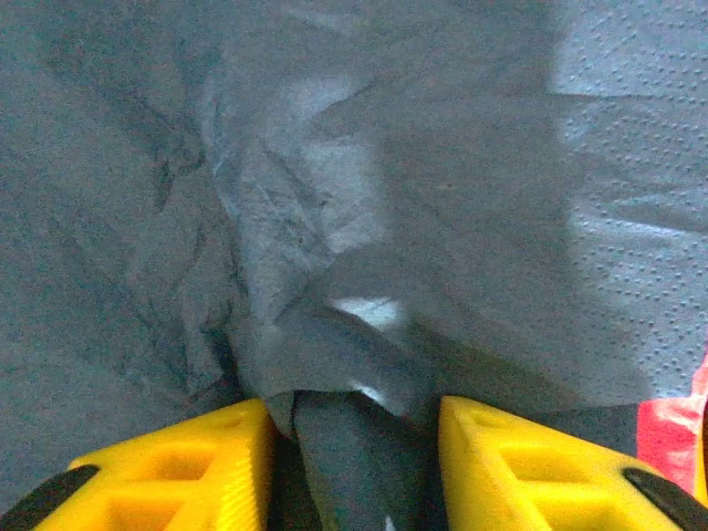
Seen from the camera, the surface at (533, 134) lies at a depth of 4 inches.
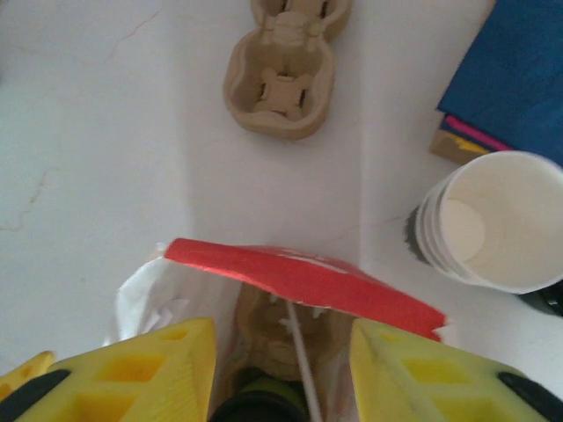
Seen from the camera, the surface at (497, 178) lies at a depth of 10 inches.
